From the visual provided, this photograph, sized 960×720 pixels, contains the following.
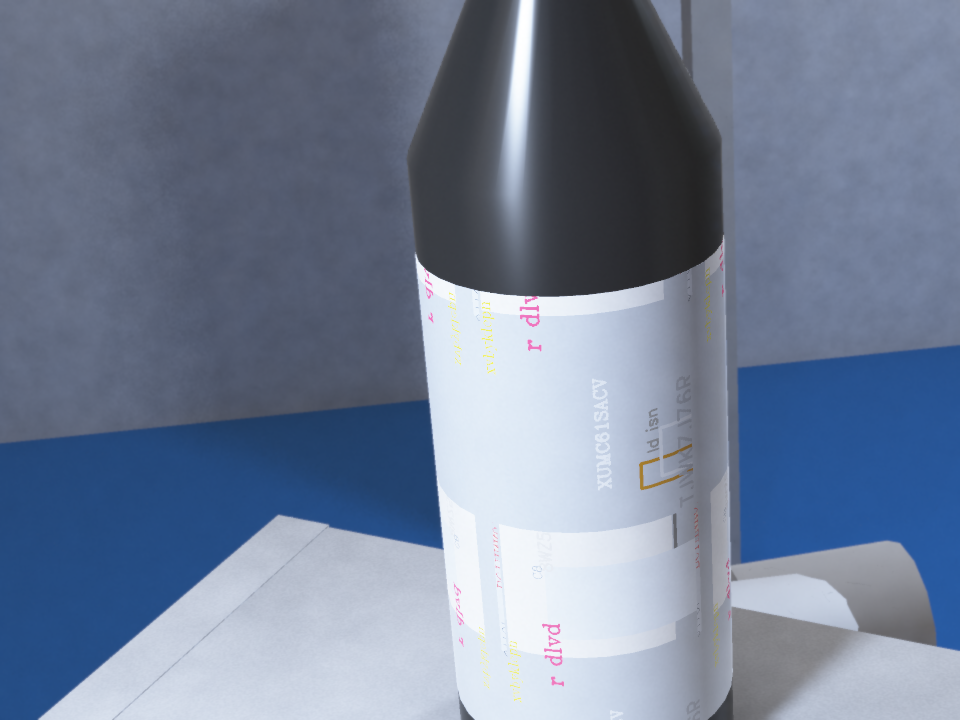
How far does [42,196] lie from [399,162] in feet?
2.467

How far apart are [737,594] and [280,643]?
0.524m

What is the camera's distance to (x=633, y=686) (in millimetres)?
380

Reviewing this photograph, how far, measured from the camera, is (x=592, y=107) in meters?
0.334

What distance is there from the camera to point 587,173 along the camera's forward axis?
0.334 m

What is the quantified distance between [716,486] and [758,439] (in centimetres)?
330.4

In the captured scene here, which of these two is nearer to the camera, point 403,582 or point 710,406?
point 710,406

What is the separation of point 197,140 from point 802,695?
3.339 m

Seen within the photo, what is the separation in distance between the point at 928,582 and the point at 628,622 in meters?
2.839

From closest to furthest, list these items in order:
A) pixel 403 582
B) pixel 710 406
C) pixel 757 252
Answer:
pixel 710 406 → pixel 403 582 → pixel 757 252

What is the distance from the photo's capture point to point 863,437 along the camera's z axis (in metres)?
3.609

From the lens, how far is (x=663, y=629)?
377 mm

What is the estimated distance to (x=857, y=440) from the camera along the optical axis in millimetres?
3599

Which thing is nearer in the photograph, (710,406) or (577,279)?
(577,279)

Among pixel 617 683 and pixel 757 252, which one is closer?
pixel 617 683

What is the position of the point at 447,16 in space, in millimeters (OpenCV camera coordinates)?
(-67, -704, 3591)

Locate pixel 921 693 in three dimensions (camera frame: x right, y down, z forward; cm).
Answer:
(10.7, 8.1, 42.4)

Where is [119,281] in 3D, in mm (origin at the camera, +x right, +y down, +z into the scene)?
(-775, -169, 3765)

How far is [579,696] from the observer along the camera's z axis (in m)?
0.380

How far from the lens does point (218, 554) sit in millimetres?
3369

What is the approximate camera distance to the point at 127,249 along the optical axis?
3.738 m

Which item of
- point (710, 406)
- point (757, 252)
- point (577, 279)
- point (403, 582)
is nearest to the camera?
point (577, 279)
